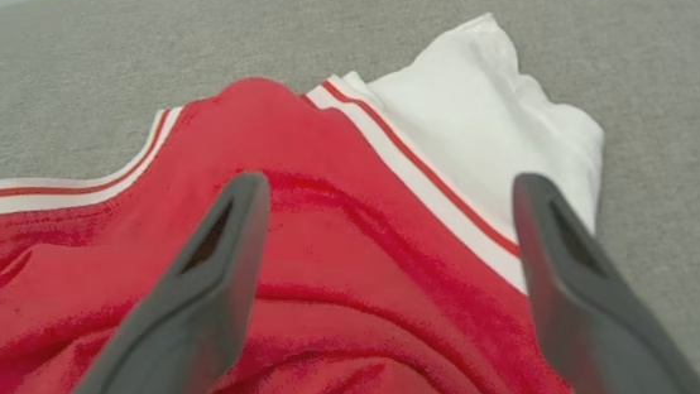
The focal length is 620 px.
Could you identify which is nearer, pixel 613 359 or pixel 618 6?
pixel 613 359

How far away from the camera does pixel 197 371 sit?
7.8cm

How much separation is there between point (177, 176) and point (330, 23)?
0.132 m

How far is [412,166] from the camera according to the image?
0.215 meters

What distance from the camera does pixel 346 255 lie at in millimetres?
189

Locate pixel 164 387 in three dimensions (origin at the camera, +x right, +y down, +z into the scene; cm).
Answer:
(-2.1, 2.1, 7.2)

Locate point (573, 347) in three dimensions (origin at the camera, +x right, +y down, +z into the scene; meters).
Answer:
(0.030, 0.020, 0.081)

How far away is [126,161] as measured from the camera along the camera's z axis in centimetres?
28.9

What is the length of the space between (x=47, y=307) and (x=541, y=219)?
6.77 inches

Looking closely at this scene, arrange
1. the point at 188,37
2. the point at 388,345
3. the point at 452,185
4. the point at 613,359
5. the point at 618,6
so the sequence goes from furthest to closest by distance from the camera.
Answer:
1. the point at 188,37
2. the point at 618,6
3. the point at 452,185
4. the point at 388,345
5. the point at 613,359

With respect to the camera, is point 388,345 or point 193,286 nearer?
point 193,286

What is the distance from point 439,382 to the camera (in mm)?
155

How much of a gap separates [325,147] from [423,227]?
0.161ft

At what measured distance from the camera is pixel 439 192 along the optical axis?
208mm

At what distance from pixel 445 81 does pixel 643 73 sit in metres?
0.087

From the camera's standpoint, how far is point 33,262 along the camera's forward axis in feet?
0.755

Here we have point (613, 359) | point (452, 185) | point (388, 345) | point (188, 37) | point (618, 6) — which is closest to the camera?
point (613, 359)

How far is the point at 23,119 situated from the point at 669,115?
316 millimetres

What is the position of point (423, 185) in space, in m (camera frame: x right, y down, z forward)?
(0.025, -0.004, 0.210)

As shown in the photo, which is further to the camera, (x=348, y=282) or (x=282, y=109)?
(x=282, y=109)

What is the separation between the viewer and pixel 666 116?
0.235 metres

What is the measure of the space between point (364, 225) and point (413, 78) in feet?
0.258

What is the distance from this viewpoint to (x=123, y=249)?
0.220 meters
